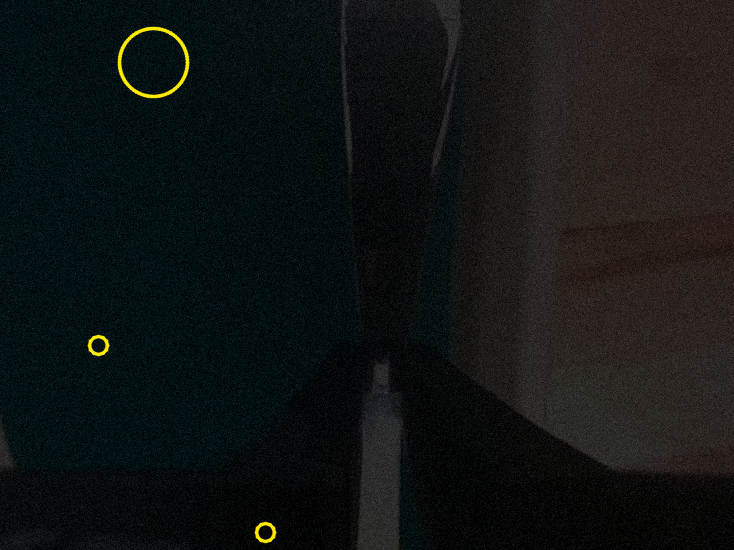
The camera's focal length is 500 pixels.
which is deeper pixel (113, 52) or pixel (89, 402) pixel (89, 402)
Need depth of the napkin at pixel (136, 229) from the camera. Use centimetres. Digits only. 11.9
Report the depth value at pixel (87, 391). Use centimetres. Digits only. 13.2
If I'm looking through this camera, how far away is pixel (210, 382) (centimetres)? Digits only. 13.7
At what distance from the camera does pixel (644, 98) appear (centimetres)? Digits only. 14.3
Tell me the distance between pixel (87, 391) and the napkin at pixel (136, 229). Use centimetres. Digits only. 5.0
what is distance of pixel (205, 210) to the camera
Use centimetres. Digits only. 12.1
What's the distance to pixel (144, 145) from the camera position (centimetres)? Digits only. 11.3
